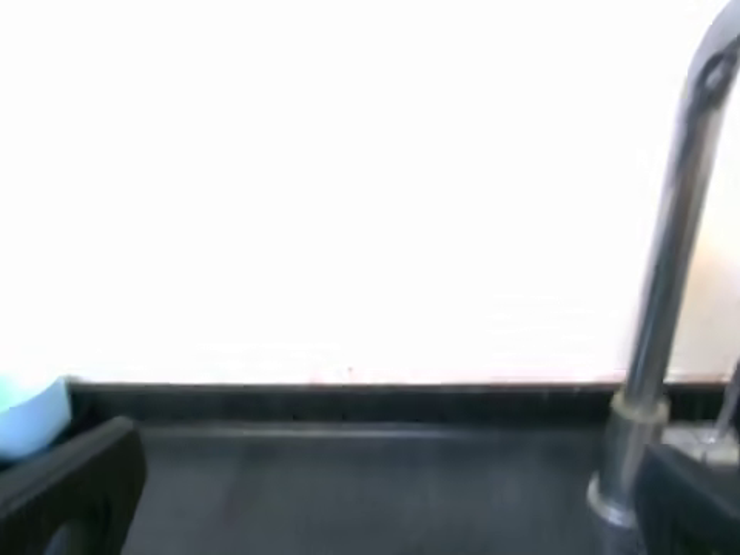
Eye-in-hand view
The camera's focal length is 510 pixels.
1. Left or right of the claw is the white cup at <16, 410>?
left
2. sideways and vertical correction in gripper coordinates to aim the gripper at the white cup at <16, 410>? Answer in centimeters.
31 centimeters left, 21 centimeters down
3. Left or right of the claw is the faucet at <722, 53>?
right
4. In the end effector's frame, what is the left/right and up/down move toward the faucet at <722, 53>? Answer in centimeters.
17 centimeters right, 6 centimeters up
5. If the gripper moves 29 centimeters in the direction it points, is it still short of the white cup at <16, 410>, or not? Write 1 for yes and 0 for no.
0
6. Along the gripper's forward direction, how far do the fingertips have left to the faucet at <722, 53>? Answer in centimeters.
~21 centimeters
